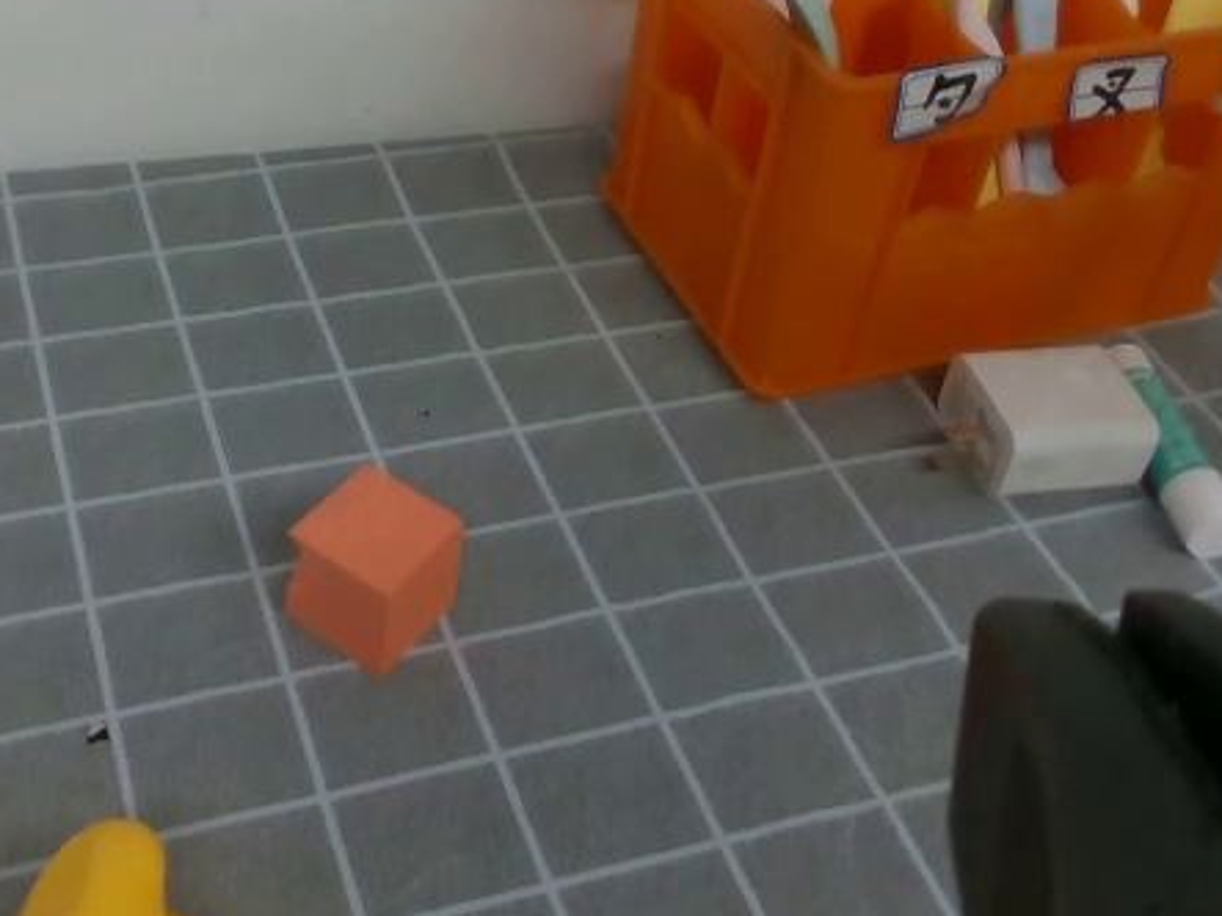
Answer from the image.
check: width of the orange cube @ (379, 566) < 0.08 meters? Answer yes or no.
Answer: Yes
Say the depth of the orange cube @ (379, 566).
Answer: The orange cube @ (379, 566) sits about 46.7 centimeters away.
